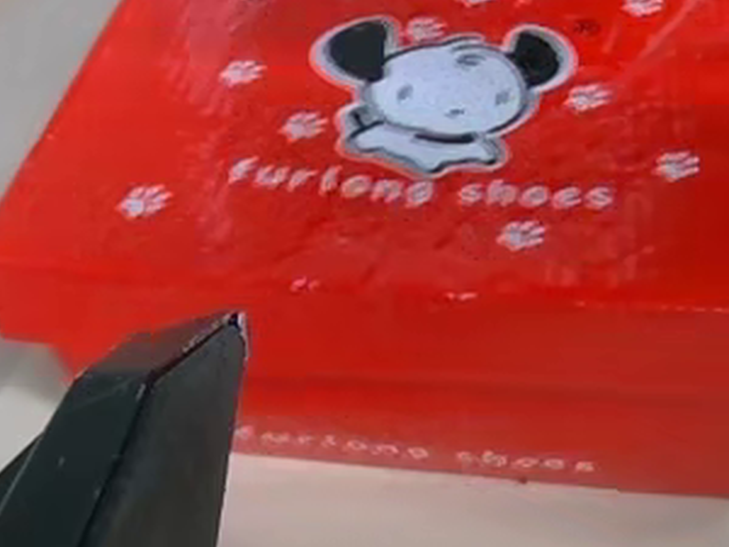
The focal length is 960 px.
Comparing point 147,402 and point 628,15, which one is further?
point 628,15

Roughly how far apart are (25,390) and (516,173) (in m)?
0.16

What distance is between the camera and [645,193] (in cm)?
22.3

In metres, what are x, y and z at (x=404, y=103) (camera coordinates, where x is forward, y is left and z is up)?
(0.252, -0.011, 0.044)

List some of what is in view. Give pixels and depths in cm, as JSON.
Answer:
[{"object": "box", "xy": [416, 202], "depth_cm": 22.7}]

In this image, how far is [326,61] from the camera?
0.870 ft

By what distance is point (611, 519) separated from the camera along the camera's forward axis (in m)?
0.24

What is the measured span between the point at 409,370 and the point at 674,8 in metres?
0.13

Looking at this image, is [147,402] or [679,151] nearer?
[147,402]

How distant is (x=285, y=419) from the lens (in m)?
0.25

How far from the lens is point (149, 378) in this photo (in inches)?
3.07

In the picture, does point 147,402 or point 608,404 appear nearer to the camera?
point 147,402

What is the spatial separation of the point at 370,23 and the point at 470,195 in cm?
7.4

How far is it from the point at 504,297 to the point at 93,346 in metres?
0.11

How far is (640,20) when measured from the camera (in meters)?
0.26

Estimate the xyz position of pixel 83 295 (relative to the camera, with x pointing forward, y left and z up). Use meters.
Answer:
(0.233, 0.065, -0.005)

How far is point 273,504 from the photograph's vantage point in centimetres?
25.8

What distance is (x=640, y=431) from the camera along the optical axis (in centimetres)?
23.0
